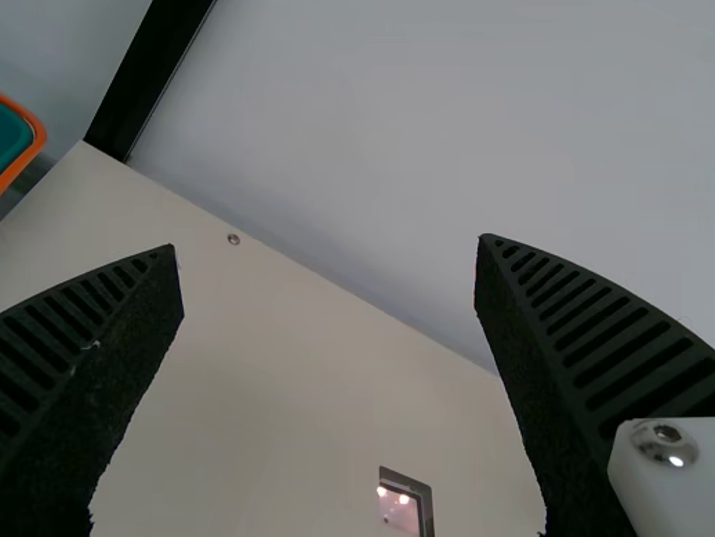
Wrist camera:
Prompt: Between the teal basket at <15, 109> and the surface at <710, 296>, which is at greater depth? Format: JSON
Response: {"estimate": "surface at <710, 296>"}

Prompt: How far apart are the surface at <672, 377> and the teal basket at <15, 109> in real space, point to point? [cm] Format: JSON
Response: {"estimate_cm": 46.7}

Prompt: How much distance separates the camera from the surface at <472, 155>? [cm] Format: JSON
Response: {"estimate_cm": 56.0}

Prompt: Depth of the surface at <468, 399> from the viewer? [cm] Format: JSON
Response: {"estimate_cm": 63.1}

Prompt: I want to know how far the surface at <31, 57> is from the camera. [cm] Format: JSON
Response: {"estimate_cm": 49.5}

